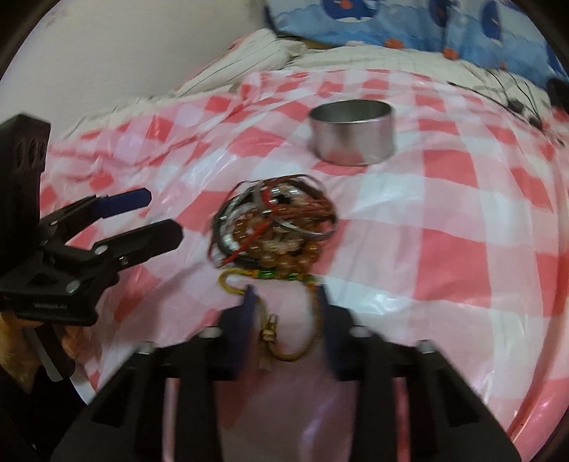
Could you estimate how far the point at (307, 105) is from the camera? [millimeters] 314 millimeters
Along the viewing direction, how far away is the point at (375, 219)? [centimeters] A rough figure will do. 15 centimeters
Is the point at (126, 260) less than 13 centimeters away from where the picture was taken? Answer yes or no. Yes
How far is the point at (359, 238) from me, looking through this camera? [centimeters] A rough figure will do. 15 centimeters
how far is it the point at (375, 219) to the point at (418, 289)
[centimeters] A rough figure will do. 6 centimeters
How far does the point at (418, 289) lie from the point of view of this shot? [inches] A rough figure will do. 4 inches
